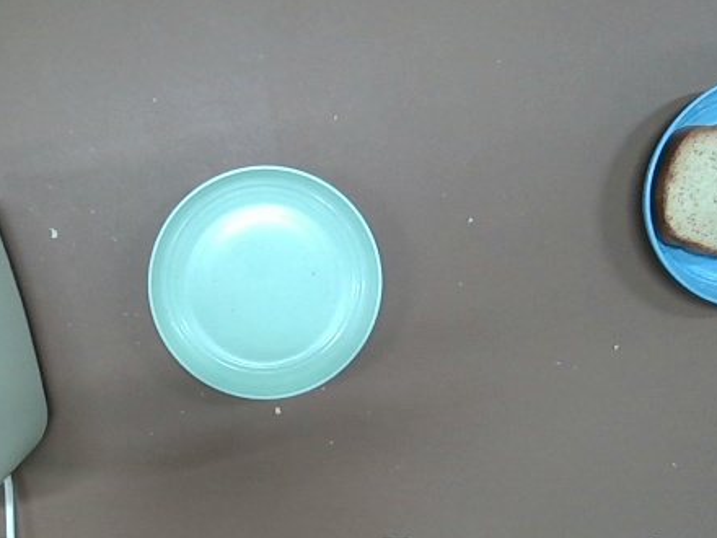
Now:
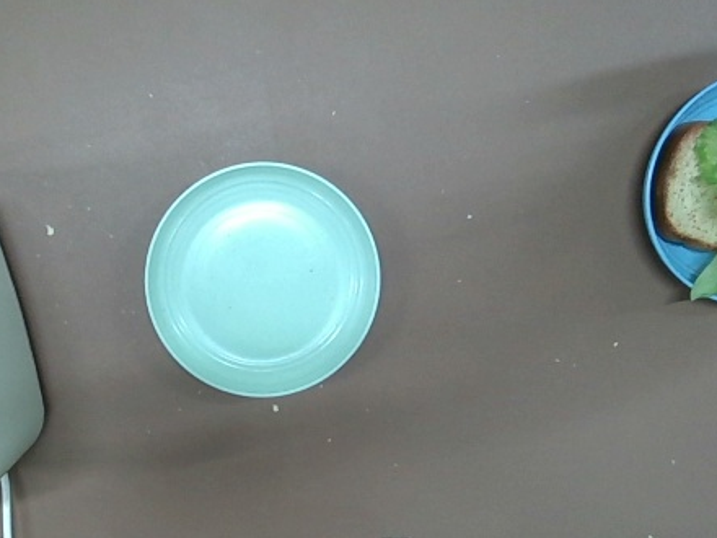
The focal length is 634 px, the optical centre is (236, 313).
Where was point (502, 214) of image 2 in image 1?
[503, 217]
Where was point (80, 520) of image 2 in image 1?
[83, 522]
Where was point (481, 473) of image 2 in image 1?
[482, 475]
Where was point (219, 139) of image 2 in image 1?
[222, 143]
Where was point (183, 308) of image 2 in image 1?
[186, 311]
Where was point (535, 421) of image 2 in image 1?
[536, 423]
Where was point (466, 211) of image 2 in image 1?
[468, 214]
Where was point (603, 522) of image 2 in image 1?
[605, 525]
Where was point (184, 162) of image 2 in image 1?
[188, 165]
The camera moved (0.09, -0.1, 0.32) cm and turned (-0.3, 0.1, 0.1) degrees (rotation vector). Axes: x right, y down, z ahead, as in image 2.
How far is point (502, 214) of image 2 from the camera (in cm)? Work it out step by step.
Same point in image 1: (503, 217)
Lens distortion: small
Corrected for the turn = (503, 217) rotated by (0.3, -0.1, -0.1) degrees = (502, 213)
Parallax in y = 213 - 214 = -1 px, too small to triangulate
Estimated depth ≈ 54.9 cm
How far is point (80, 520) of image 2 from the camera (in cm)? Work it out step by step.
Same point in image 1: (83, 522)
Lens distortion: small
Corrected for the turn = (83, 522) rotated by (0.3, -0.1, -0.1) degrees = (82, 519)
Parallax in x = 82 - 80 = 2 px, too small to triangulate
Estimated depth ≈ 58.5 cm
